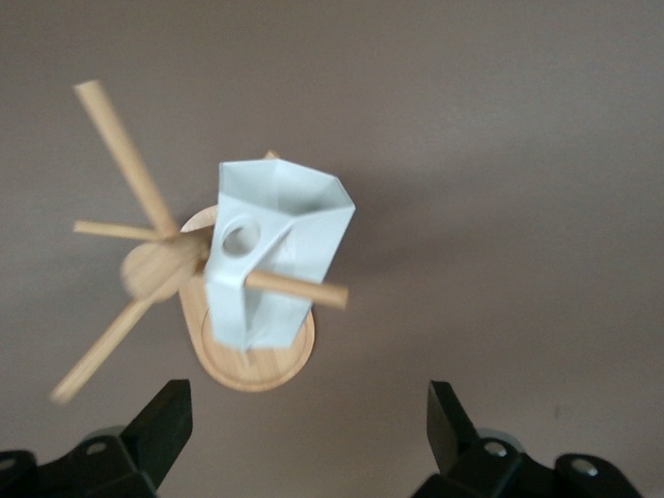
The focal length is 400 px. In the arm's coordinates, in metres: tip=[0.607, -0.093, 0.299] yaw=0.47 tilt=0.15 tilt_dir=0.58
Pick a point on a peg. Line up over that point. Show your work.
Peg: at (305, 291)
Spot straight below the gripper: (296, 339)
Error right in the image ≈ 0.003 m
Error up in the image ≈ 0.042 m
Image right, in the arm's axes = (cos(yaw), sin(yaw)) = (cos(0.47), sin(0.47)) = (0.892, 0.453)
Image up, in the arm's axes = (-sin(yaw), cos(yaw)) = (-0.453, 0.892)
Move = error right · image right + error up · image up = 0.003 · (0.892, 0.453) + 0.042 · (-0.453, 0.892) = (-0.016, 0.039) m
Goal = tip + move = (0.607, -0.093) + (-0.016, 0.039) = (0.591, -0.054) m
Distance to move = √((-0.016)² + 0.039²) = 0.042 m
Lined up before the move (within 0.02 m)? 0.042 ≥ 0.02, so no
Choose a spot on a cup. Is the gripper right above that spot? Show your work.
Cup: at (276, 255)
Spot straight below the gripper: (296, 339)
Error right in the image ≈ -0.010 m
Error up in the image ≈ 0.059 m
Image right, in the arm's axes = (cos(yaw), sin(yaw)) = (cos(0.47), sin(0.47)) = (0.892, 0.453)
Image up, in the arm's axes = (-sin(yaw), cos(yaw)) = (-0.453, 0.892)
Move = error right · image right + error up · image up = -0.010 · (0.892, 0.453) + 0.059 · (-0.453, 0.892) = (-0.036, 0.048) m
Goal = tip + move = (0.607, -0.093) + (-0.036, 0.048) = (0.571, -0.045) m
Distance to move = √((-0.036)² + 0.048²) = 0.060 m
Lined up (within 0.02 m)? 0.060 ≥ 0.02, so no
